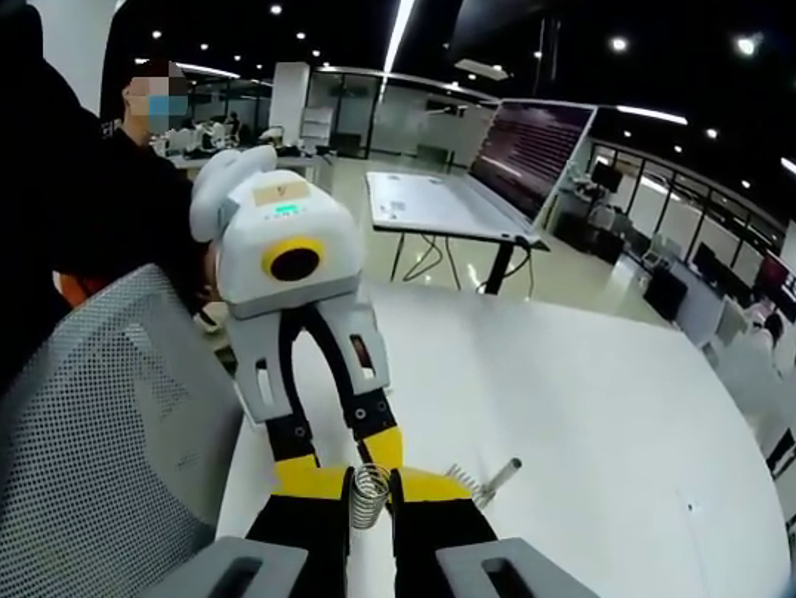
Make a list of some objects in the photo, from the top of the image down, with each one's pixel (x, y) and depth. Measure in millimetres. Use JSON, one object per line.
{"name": "computer monitor", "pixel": [527, 148], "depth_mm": 436}
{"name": "white table", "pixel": [309, 166], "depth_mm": 1750}
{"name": "computer monitor", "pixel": [604, 175], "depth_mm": 3205}
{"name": "white table", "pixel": [434, 206], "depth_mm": 486}
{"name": "metal rod", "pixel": [493, 284], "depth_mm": 686}

